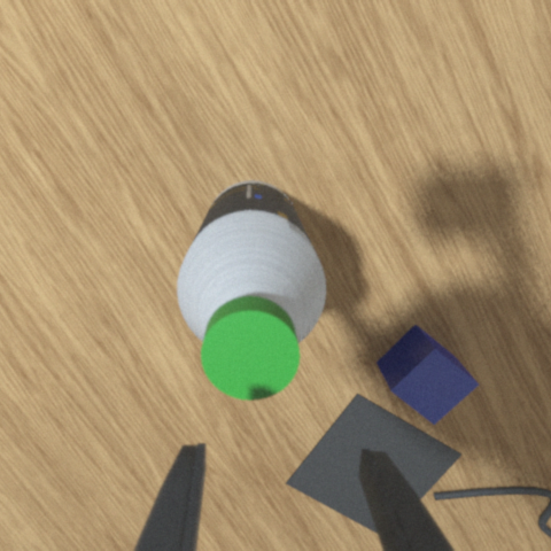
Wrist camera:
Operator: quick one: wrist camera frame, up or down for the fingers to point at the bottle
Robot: Up.
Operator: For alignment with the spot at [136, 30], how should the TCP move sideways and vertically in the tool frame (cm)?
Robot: Left: 7.6 cm; up: 13.1 cm.
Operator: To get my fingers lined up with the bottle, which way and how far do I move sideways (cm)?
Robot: Left: 0.6 cm.
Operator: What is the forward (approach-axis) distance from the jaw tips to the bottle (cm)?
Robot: ~7.6 cm.
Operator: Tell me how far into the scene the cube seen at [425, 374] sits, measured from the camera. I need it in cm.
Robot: ~31.6 cm.
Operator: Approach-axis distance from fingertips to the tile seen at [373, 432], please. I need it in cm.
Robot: ~23.7 cm.
